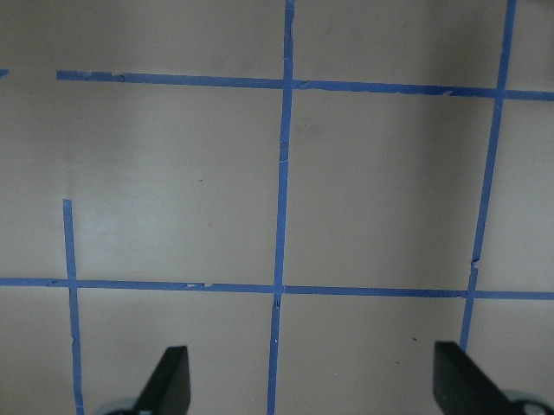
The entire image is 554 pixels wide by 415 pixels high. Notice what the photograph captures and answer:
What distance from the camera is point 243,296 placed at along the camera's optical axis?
492 mm

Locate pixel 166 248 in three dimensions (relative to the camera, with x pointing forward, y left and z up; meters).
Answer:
(0.478, 0.133, -0.049)

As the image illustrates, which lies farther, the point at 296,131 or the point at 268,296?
the point at 268,296

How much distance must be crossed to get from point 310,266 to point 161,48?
0.30 meters

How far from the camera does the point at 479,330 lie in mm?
509

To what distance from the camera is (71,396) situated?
1.686ft

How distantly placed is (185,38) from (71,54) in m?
0.12

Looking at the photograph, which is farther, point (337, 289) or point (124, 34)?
point (337, 289)

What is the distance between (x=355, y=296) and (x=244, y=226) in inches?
6.37

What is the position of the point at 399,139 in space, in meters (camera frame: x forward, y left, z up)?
(0.458, -0.137, 0.077)

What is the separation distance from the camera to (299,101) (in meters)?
0.45

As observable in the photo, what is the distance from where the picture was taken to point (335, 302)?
0.50 metres

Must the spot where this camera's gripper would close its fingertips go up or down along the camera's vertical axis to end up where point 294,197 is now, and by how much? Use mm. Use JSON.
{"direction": "up", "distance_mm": 69}

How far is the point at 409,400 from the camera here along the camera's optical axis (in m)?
0.53

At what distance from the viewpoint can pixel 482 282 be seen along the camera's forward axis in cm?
49.6

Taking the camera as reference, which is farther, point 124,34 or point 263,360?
point 263,360

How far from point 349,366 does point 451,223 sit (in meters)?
0.22

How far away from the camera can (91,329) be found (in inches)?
19.53

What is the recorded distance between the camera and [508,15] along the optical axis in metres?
0.43

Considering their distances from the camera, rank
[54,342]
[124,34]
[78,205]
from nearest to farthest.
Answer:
[124,34], [78,205], [54,342]

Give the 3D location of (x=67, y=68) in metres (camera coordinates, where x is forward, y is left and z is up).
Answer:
(0.434, 0.229, 0.150)

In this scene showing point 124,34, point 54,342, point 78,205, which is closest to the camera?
point 124,34

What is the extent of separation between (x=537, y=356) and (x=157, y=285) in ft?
1.62

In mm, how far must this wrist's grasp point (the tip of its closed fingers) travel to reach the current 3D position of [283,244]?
321

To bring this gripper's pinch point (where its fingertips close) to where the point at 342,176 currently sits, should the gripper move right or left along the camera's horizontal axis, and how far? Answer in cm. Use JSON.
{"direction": "right", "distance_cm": 6.2}

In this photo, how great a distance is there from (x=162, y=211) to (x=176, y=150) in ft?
0.24

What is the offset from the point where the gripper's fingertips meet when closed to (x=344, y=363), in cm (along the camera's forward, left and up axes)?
(35.4, -7.2, -14.2)
